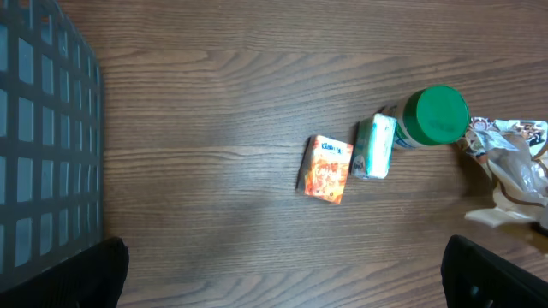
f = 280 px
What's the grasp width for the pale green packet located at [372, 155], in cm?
4.7 centimetres
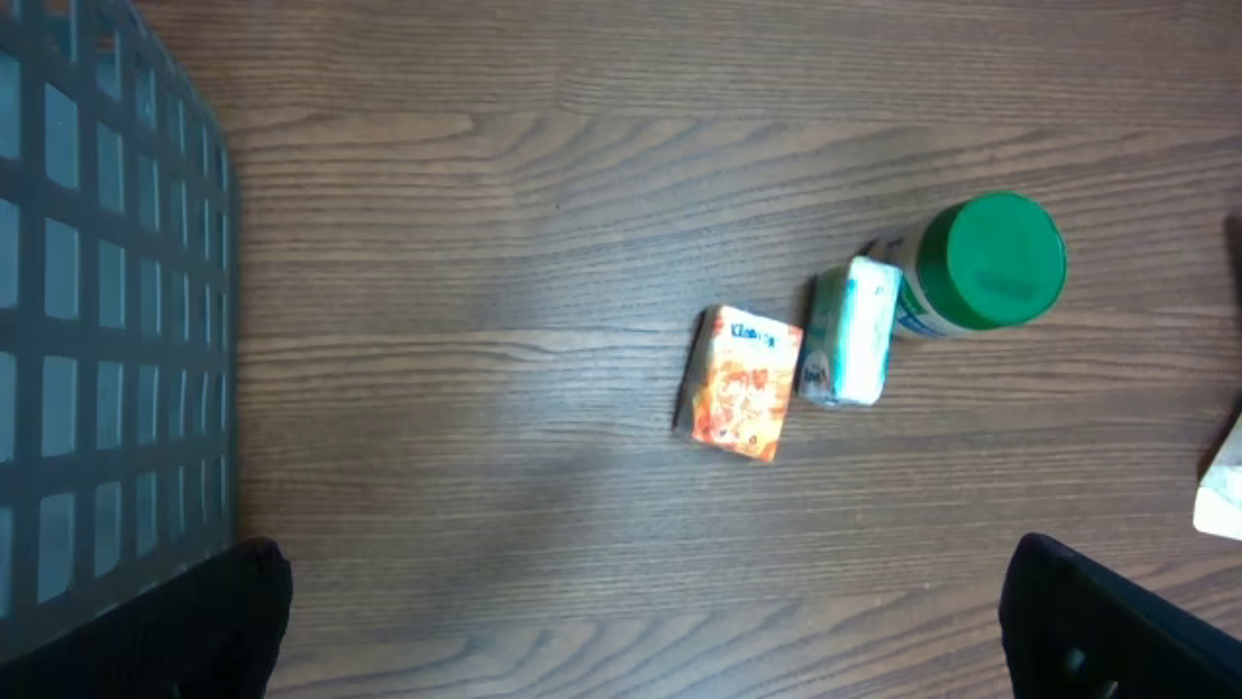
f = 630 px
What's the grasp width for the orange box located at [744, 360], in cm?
5.5 centimetres
